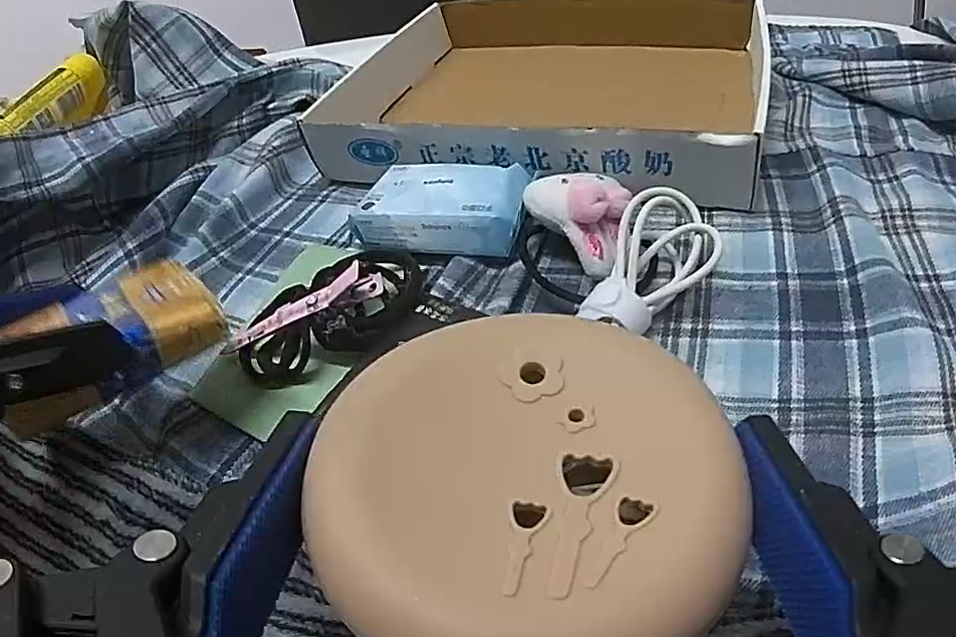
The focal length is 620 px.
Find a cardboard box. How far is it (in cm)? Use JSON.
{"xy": [644, 90], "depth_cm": 36.3}
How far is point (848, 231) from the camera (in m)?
0.234
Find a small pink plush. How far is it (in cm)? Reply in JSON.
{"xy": [582, 208], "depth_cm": 24.3}
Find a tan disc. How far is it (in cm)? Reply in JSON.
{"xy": [526, 507], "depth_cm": 9.4}
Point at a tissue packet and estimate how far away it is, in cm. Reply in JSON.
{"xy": [421, 208], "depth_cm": 26.2}
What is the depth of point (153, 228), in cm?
31.0
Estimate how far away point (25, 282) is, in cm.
28.8
